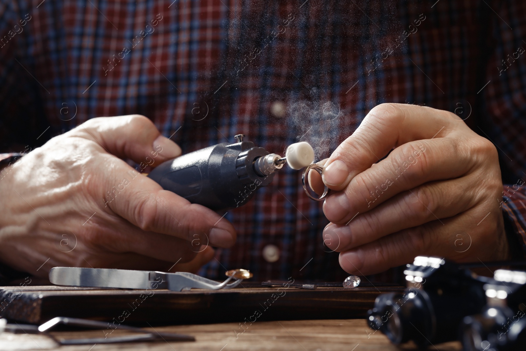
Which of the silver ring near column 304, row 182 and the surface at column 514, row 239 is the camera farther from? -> the surface at column 514, row 239
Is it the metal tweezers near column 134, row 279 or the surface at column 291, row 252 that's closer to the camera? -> the metal tweezers near column 134, row 279
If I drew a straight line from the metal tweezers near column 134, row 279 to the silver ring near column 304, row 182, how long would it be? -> about 11.6 centimeters
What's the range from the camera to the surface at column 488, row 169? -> about 37.5 centimeters
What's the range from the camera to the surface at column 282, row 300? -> about 29.9 centimeters
